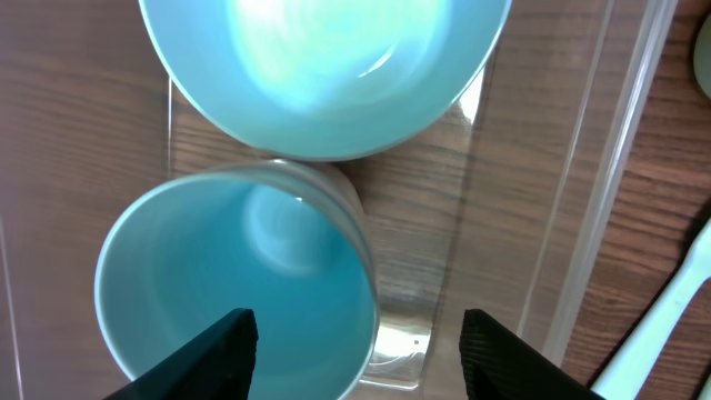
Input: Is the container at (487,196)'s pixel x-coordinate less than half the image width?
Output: no
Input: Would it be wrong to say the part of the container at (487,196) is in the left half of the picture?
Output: yes
